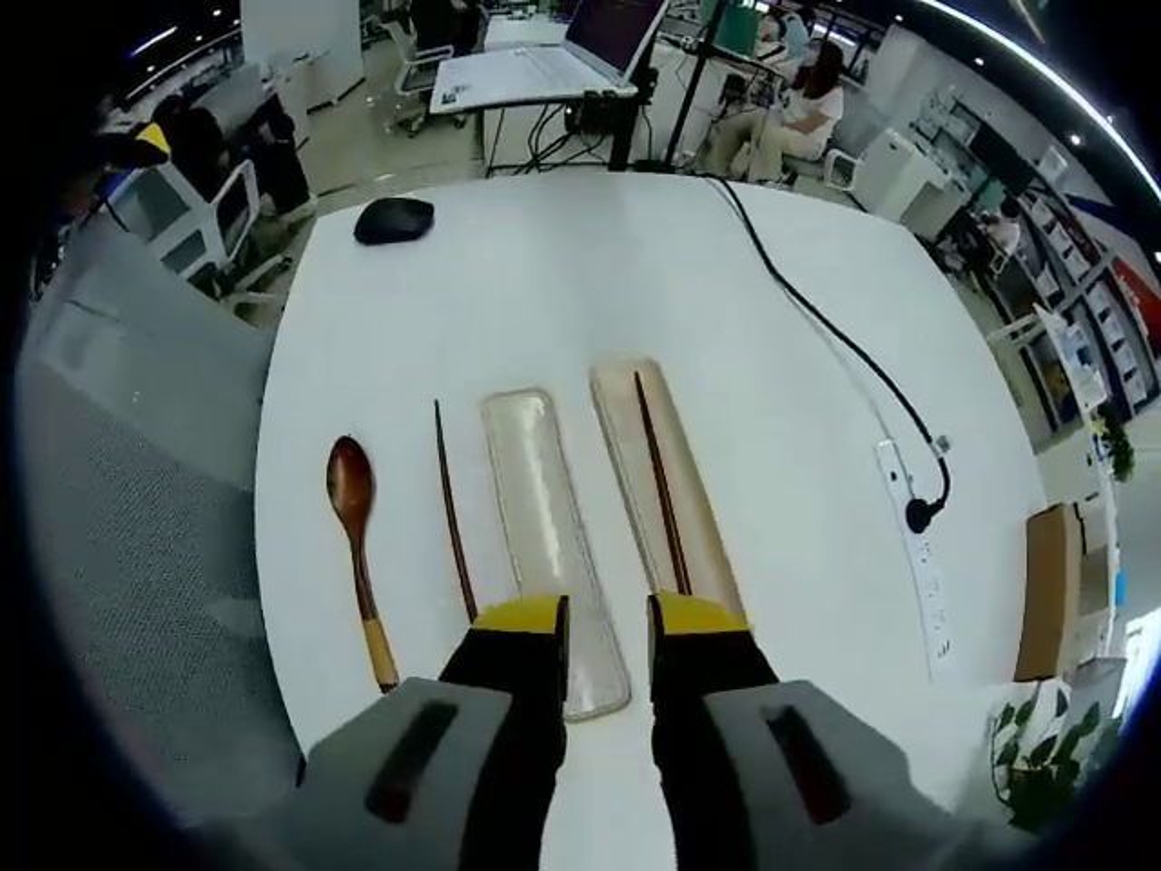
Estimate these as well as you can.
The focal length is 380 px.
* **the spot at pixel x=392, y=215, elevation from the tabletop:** 3 cm
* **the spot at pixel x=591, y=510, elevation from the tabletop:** 0 cm
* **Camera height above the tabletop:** 26 cm
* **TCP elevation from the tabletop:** 13 cm
